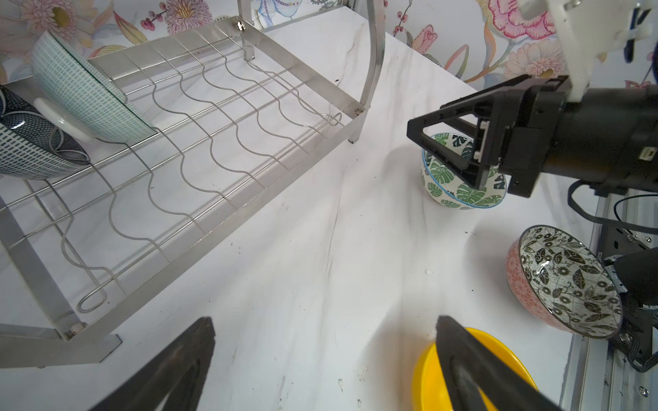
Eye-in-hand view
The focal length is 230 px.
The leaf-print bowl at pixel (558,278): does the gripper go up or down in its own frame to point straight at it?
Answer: Move down.
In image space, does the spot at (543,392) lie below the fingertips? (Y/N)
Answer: Y.
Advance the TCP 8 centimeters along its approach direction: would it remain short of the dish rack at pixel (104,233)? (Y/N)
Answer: Y.
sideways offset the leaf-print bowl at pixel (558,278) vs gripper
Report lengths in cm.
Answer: 31.0 centimeters to the right, approximately.
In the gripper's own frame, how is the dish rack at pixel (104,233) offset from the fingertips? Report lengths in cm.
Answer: Shift 24.3 centimeters to the left, 5.9 centimeters down and 15.4 centimeters forward.
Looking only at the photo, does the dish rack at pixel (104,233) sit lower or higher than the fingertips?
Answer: The dish rack at pixel (104,233) is higher in the photo.
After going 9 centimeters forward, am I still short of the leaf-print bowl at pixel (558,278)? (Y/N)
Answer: Y.
